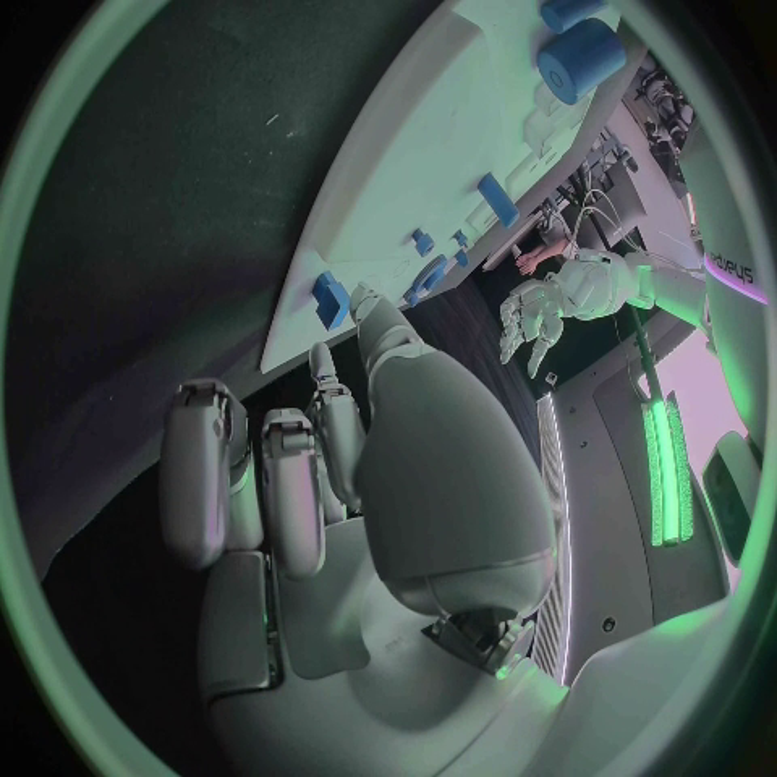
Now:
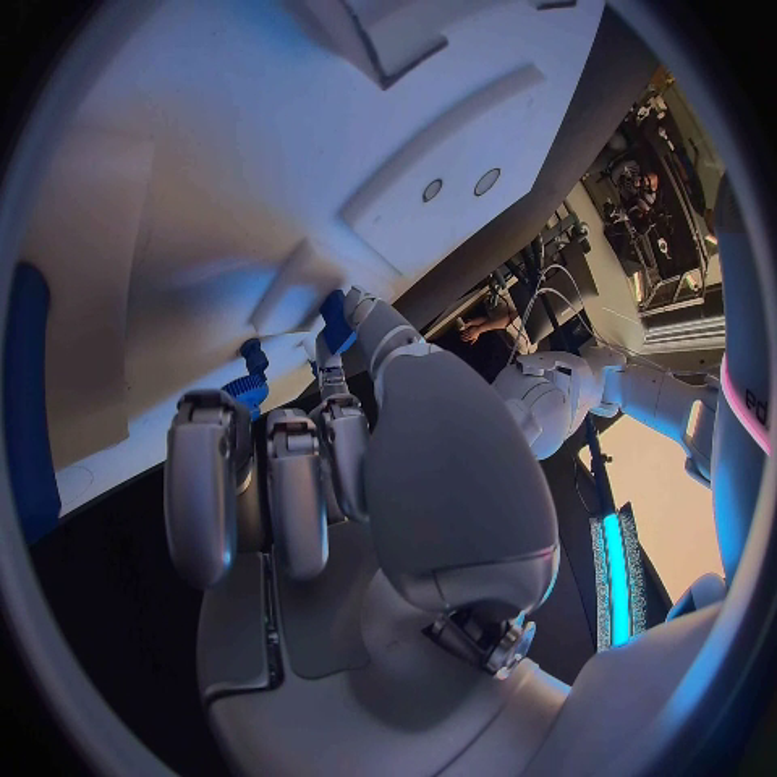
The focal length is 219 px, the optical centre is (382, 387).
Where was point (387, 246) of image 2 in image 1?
[514, 189]
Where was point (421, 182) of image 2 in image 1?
[531, 166]
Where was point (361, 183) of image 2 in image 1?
[514, 168]
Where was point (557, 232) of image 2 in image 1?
[601, 154]
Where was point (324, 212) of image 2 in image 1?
[504, 178]
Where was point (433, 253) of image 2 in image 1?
[523, 190]
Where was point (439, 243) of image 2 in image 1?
[527, 185]
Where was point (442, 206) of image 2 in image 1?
[534, 171]
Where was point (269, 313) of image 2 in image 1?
[478, 214]
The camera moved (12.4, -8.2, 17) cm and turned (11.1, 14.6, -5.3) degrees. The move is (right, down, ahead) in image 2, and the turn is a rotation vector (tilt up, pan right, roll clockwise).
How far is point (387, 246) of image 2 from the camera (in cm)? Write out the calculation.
Match in image 1: (514, 189)
Lens distortion: too large to triangulate
Depth by eye ≈ 11.8 cm
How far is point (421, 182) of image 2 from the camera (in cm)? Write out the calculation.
Match in image 1: (531, 166)
Lens distortion: too large to triangulate
Depth by eye ≈ 8.2 cm
